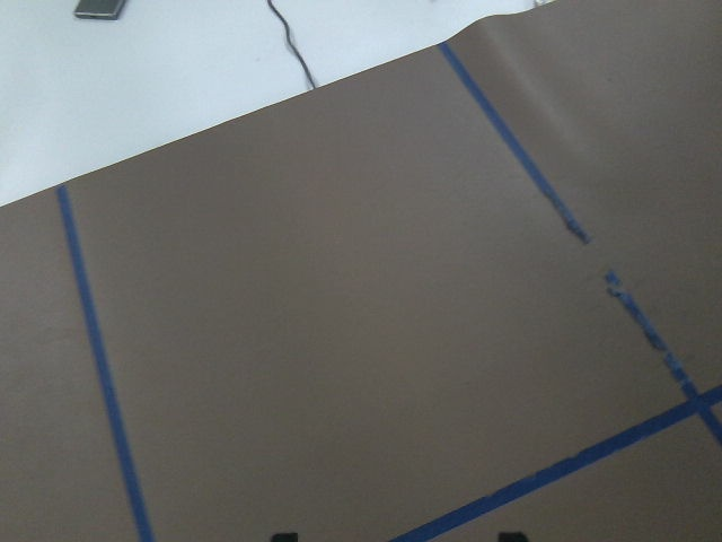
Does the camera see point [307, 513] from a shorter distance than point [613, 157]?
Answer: yep
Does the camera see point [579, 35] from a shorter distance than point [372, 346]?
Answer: nope
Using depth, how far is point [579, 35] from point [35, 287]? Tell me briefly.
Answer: Taking depth into account, point [579, 35] and point [35, 287] are 562 mm apart.
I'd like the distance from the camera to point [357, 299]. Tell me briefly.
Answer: In camera coordinates, point [357, 299] has a depth of 427 mm.
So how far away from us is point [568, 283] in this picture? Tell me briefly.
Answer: Point [568, 283] appears at a camera distance of 419 mm.
